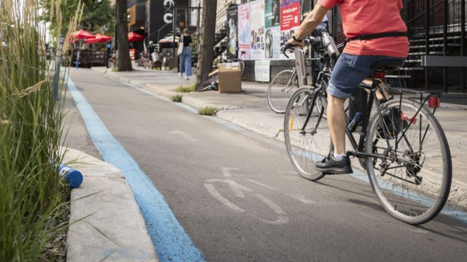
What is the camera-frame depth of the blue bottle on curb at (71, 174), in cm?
389.1
